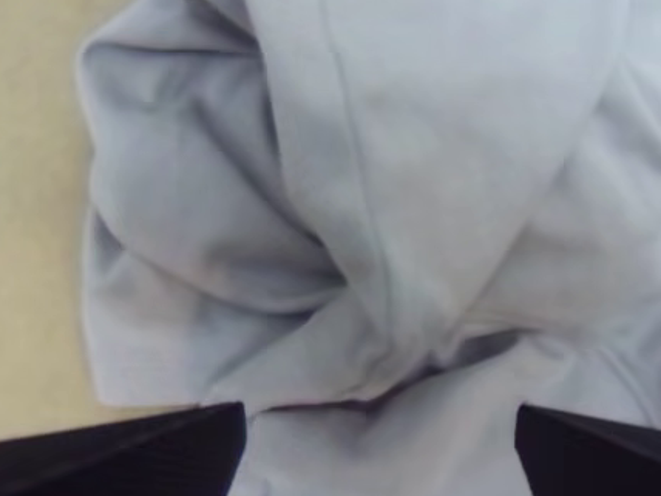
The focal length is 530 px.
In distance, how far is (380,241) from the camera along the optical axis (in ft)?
0.343

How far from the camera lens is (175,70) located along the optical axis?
0.170 metres

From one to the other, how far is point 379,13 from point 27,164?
0.505 ft

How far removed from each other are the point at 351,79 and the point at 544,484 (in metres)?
0.089

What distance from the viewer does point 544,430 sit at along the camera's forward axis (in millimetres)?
92

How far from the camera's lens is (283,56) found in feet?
0.343

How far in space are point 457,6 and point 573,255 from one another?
68 millimetres

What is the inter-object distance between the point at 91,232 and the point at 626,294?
0.178m

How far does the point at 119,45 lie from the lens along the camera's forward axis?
15.9 centimetres

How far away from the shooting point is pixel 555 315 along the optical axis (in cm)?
13.9

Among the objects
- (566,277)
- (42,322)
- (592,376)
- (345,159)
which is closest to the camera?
(345,159)

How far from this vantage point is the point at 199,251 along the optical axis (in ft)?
0.531

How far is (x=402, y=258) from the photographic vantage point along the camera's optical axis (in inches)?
4.15

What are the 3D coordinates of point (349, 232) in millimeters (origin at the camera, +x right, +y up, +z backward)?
(4, 3, -104)

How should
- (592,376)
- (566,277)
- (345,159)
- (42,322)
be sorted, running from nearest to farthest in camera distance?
(345,159) → (566,277) → (592,376) → (42,322)

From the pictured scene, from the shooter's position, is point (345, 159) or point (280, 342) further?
point (280, 342)

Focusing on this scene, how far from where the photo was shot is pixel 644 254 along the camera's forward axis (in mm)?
127

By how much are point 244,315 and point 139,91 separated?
0.082 meters

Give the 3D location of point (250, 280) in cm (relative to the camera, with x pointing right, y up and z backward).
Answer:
(-2.5, -1.0, -16.3)

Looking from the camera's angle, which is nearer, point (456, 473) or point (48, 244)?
point (456, 473)

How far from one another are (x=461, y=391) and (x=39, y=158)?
177mm

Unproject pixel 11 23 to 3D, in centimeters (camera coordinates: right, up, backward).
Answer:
(-15.0, 10.6, -20.1)

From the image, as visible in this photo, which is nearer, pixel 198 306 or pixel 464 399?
pixel 464 399
